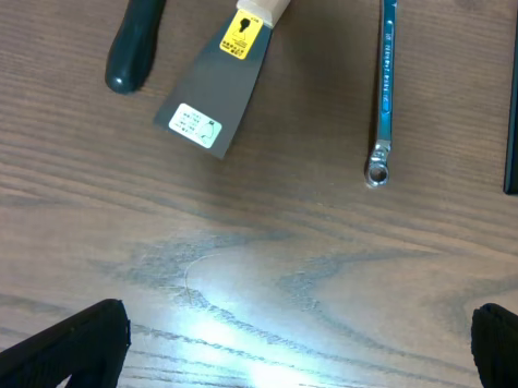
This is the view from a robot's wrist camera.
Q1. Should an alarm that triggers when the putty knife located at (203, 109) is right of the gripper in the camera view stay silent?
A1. yes

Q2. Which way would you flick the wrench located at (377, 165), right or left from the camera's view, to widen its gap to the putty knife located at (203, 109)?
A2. right

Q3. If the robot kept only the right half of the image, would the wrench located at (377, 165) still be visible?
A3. yes

